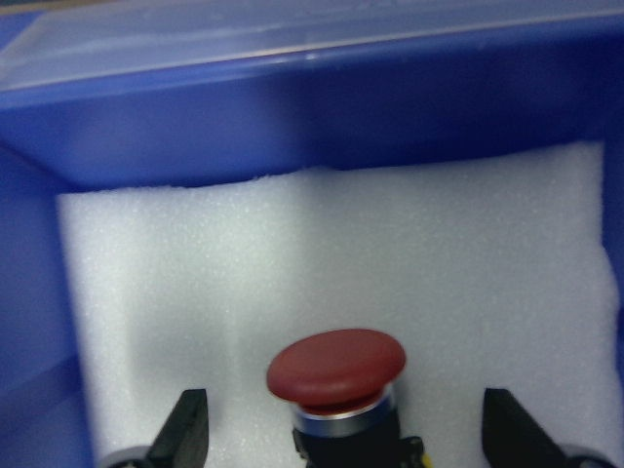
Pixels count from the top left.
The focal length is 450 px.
<question>For this image, is the point at x=607, y=62 less than 3 inches away from the camera? Return a boolean.</question>
<answer>False</answer>
<question>Check whether the distance from the camera to the red button at x=337, y=363 exceeds 3.5 inches. Return a boolean.</question>
<answer>True</answer>
<question>Please estimate how far the red button at x=337, y=363 lies from the blue bin at x=292, y=106.</question>
<answer>About 3 inches.</answer>
